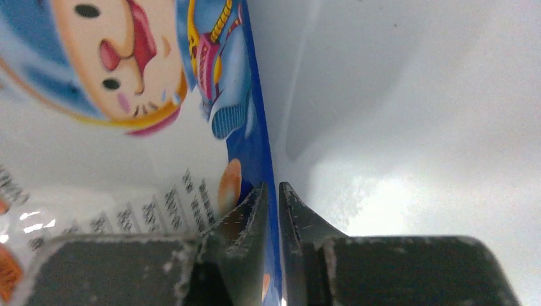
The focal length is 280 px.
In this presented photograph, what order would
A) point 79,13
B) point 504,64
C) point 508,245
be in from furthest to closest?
1. point 508,245
2. point 504,64
3. point 79,13

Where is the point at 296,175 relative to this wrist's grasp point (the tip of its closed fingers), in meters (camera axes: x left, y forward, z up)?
(-0.014, 0.005, 0.005)

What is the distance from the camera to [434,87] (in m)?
0.096

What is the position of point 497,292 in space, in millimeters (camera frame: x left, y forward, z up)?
(-25, 31, -16)

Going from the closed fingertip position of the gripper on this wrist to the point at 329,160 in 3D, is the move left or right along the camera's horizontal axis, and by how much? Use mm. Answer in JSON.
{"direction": "right", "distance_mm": 29}

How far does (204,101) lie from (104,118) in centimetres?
3.7

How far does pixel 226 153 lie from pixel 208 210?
2.4 cm

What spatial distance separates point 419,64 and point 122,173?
10.3 cm

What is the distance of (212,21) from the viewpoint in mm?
99

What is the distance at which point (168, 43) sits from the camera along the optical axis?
8.4 centimetres

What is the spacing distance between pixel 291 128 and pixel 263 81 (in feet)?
0.090

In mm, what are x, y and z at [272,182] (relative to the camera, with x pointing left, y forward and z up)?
(0, 158, -17)

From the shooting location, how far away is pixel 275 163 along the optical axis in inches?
6.25

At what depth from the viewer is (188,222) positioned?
0.335ft

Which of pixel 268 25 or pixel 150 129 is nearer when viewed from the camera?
pixel 150 129

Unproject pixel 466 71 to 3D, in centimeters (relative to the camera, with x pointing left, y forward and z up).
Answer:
(-6.3, 8.8, 2.7)

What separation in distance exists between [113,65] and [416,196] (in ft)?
0.400

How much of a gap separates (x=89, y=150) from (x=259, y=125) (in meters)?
0.079

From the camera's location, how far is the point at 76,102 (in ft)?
0.217

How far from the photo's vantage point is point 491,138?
0.093 m

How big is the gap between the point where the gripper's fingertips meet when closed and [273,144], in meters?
0.023

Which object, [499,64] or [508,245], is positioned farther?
[508,245]

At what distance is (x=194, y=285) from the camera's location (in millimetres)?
32

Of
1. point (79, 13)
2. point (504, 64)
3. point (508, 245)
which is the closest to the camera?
point (79, 13)

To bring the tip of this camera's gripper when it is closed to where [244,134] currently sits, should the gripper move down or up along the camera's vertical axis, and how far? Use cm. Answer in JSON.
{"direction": "up", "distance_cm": 2.7}

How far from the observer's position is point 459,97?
0.305 feet
